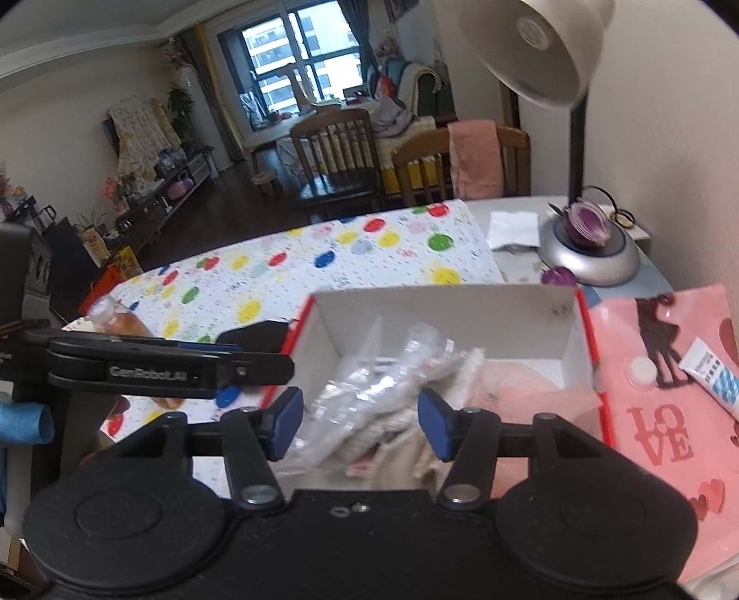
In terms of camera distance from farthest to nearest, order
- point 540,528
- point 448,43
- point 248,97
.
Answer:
point 248,97 > point 448,43 > point 540,528

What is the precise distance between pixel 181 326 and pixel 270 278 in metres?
0.198

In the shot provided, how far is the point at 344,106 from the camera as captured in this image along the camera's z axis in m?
3.720

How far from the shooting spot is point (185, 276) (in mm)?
729

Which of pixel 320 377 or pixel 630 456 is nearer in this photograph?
pixel 630 456

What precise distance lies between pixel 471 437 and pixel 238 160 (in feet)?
17.417

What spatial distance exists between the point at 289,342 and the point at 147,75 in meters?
4.956

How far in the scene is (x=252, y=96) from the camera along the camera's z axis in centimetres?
413.3

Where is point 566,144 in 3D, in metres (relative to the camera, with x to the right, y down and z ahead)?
(0.517, -0.433, 0.683)

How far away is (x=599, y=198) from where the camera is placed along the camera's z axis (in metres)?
0.588

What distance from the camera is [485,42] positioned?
25.4cm

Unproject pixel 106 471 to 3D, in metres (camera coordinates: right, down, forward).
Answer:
(-0.053, 0.032, 0.051)

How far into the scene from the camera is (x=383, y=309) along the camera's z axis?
1.201ft

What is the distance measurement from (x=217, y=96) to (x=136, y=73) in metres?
1.323

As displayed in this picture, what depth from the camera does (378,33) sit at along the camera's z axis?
344.2 cm

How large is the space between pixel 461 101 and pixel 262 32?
12.506 feet

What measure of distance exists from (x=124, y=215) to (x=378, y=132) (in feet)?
8.708

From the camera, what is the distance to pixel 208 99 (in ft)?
12.662

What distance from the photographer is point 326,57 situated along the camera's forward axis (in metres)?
3.806

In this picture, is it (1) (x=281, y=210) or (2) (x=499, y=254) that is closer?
(2) (x=499, y=254)

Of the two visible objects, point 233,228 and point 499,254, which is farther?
point 233,228

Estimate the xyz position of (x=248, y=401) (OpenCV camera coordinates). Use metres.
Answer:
(-0.151, 0.113, 0.427)

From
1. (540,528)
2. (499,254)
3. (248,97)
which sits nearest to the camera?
(540,528)
